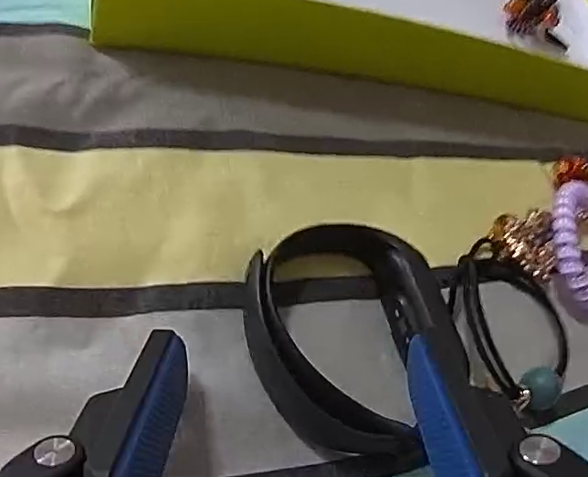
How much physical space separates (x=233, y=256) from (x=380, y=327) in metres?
0.046

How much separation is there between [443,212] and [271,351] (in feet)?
0.293

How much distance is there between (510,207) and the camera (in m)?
0.202

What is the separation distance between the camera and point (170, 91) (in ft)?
0.583

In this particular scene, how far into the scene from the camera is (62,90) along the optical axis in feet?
0.537

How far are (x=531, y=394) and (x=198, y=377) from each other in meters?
0.094

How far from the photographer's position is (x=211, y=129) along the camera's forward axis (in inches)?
6.90

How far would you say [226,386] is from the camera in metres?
0.134

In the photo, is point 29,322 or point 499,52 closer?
point 29,322

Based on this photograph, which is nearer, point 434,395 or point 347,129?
point 434,395

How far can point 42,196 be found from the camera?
0.143 metres

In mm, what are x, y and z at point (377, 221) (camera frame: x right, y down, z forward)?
(27, -5, 178)

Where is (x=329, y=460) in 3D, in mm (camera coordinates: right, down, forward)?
(9, 55, 132)

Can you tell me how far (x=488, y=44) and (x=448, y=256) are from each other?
0.086 m

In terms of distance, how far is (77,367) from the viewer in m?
0.124

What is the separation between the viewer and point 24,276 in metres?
0.130

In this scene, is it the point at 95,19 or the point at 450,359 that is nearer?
the point at 450,359

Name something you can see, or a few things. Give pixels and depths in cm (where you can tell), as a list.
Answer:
- dark beaded bracelet (532, 9)
- green tray (363, 35): 18.9 cm
- black bangle (258, 326)
- teal bead (541, 381): 15.0 cm
